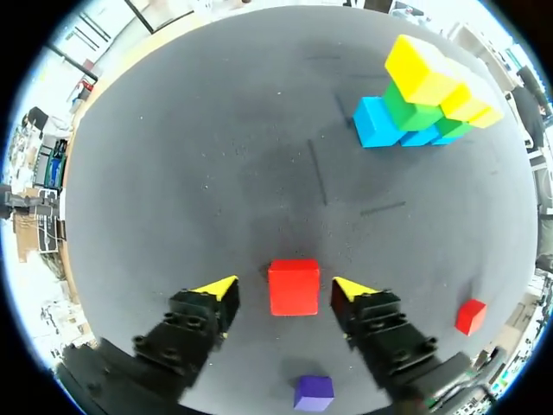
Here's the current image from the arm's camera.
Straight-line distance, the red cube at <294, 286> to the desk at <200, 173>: 113 mm.
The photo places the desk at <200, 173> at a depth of 136 mm.
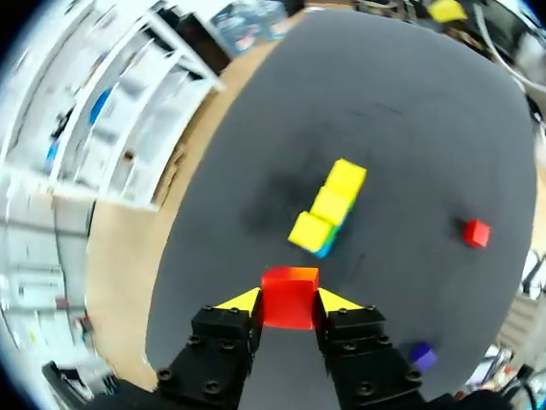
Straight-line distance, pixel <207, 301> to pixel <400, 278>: 322 mm.
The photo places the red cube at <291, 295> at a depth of 106 mm.
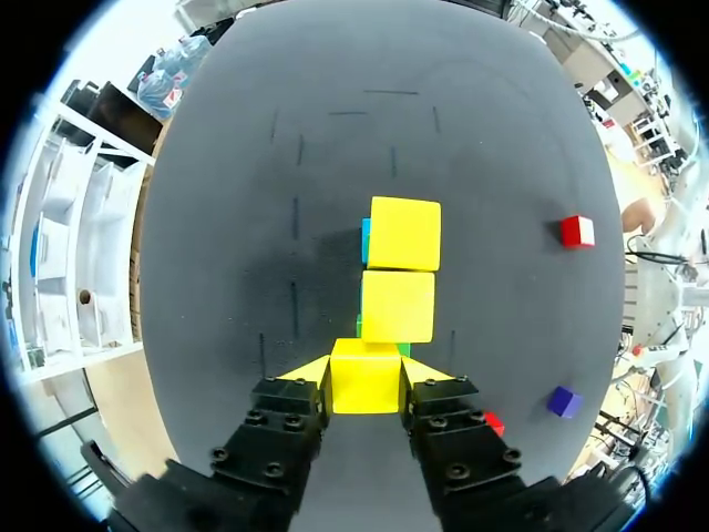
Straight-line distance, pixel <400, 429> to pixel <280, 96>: 362 mm.
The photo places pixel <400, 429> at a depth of 179 mm.
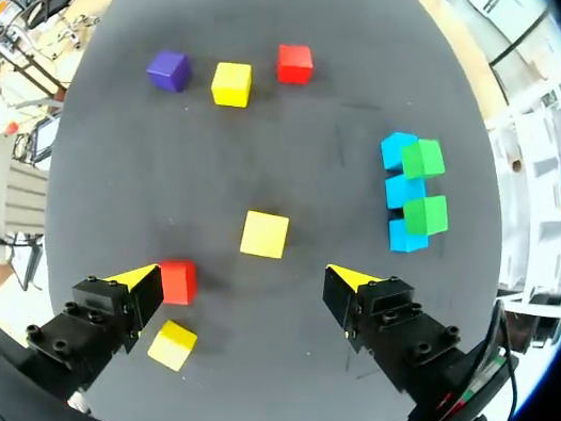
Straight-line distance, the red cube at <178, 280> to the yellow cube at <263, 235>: 72 mm.
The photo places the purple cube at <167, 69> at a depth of 157 mm.
